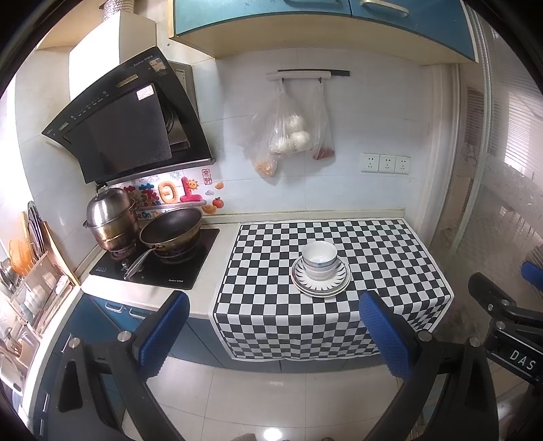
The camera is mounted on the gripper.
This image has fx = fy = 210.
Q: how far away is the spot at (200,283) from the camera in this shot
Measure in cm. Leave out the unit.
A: 69.4
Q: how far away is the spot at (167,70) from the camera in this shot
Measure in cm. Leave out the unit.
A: 40.4
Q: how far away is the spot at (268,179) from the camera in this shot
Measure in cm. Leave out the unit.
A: 89.4
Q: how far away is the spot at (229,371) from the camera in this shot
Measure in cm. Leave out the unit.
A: 101.0
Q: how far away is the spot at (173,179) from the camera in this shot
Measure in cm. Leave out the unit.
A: 91.9
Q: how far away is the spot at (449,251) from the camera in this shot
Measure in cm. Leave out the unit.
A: 65.1
